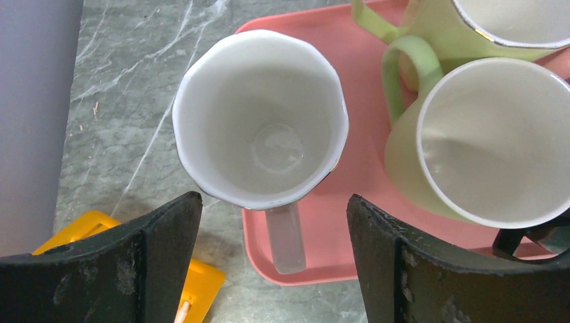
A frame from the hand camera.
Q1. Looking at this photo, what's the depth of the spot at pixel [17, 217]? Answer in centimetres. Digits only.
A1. 24.6

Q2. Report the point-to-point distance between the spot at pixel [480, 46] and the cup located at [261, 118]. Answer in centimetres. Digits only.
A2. 14.0

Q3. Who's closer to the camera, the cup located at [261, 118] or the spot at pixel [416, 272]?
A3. spot at pixel [416, 272]

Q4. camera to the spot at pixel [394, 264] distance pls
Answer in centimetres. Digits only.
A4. 8.3

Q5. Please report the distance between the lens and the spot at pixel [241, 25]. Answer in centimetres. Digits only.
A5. 26.0

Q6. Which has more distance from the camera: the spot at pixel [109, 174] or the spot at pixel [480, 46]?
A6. spot at pixel [109, 174]

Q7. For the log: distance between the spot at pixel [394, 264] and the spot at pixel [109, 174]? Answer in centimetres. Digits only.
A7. 25.7

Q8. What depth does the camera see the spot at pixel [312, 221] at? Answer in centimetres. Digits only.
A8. 23.8

